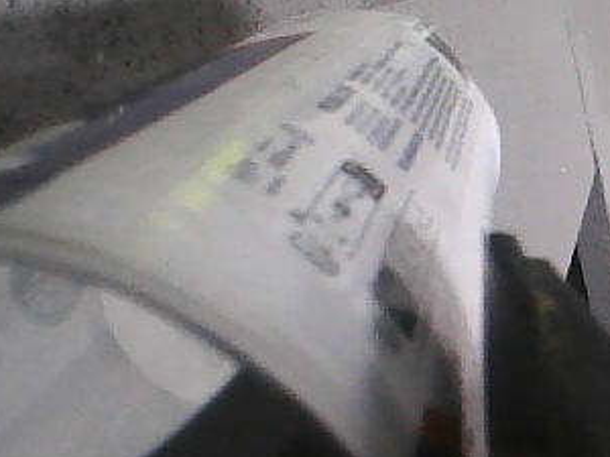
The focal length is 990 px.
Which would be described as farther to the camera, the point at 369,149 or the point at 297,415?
the point at 369,149

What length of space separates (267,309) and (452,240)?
52 millimetres

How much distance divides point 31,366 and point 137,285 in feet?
0.263

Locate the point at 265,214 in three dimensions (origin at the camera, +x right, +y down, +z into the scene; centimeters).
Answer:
(-0.4, -0.2, 11.0)

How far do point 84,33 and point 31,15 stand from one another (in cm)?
1.6

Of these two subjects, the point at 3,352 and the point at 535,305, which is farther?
the point at 3,352

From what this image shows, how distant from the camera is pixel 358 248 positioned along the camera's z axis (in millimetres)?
116

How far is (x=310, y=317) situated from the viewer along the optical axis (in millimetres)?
99

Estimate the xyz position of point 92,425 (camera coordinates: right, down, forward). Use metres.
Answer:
(-0.033, 0.031, 0.171)

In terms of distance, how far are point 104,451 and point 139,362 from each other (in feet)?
0.052

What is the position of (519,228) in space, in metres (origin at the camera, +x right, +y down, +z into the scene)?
(0.118, 0.001, 0.546)

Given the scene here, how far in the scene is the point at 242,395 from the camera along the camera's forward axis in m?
0.091

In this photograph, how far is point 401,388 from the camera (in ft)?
0.338

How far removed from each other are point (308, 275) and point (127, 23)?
0.478 ft

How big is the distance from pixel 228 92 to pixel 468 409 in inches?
2.31

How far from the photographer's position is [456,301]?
12.8 cm

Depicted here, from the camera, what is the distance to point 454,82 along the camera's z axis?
206 mm

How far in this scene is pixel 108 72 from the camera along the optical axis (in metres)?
0.226

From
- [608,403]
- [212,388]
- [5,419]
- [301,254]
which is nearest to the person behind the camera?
[608,403]

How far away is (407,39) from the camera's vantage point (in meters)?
0.212

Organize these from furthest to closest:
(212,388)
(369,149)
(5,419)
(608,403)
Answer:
(212,388)
(5,419)
(369,149)
(608,403)

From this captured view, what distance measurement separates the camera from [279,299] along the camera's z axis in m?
0.098

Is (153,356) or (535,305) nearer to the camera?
(535,305)
